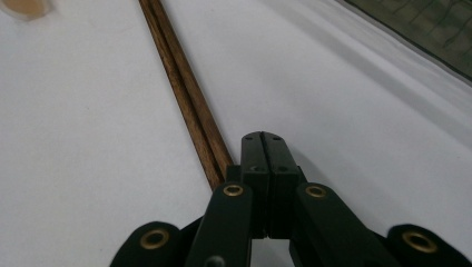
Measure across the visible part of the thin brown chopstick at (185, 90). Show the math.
True size ~ 1.2 cm
Opposite edges: (175, 95), (197, 86)
Size in the image = sqrt((197 - 175)**2 + (95 - 86)**2) = 24 px
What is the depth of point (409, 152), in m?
0.11
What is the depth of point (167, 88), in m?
0.13
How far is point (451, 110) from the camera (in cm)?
11.6
